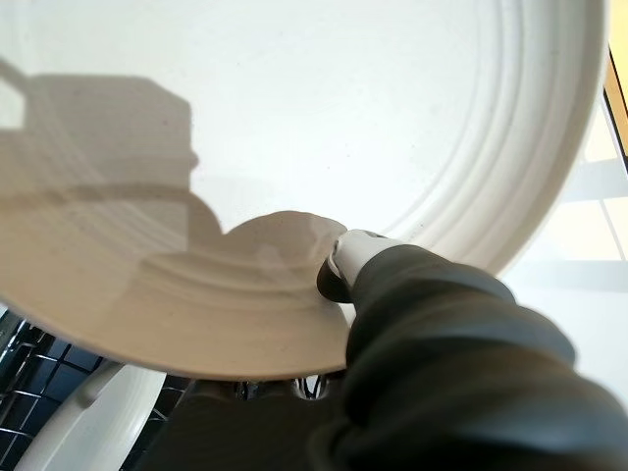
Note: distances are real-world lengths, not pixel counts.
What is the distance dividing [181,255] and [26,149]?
57 mm

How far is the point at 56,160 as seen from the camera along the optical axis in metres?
0.099

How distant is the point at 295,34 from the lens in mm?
119

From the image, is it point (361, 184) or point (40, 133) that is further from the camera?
point (361, 184)

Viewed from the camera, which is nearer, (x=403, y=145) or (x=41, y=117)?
(x=41, y=117)

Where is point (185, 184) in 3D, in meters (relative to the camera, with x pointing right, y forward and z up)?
(-0.047, 0.117, 0.022)

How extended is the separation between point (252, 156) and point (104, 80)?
0.055 metres

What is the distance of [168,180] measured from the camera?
0.377 feet

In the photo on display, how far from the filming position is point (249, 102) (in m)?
0.120

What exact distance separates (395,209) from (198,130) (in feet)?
0.293

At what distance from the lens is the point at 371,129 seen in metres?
0.130

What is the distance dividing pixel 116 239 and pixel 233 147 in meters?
0.055

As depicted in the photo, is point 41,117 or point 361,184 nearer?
point 41,117

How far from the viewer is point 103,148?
0.106m

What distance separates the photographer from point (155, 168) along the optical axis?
0.113 m

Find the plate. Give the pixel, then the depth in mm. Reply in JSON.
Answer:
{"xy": [294, 118], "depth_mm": 125}

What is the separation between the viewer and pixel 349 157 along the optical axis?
0.131 meters

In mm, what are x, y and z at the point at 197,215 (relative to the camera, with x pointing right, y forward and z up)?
(-43, 118, 10)
